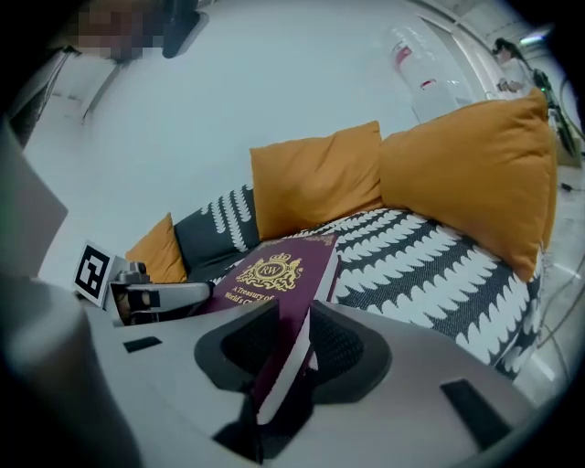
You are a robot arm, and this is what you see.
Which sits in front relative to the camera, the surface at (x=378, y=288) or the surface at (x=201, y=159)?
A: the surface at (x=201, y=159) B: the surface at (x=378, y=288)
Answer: B
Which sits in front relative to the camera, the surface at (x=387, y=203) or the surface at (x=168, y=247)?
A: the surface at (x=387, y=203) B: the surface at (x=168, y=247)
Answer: A
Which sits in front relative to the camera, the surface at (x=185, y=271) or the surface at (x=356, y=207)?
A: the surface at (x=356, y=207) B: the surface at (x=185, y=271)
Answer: A
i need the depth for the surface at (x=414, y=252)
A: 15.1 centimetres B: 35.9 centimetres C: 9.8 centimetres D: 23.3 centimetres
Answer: A
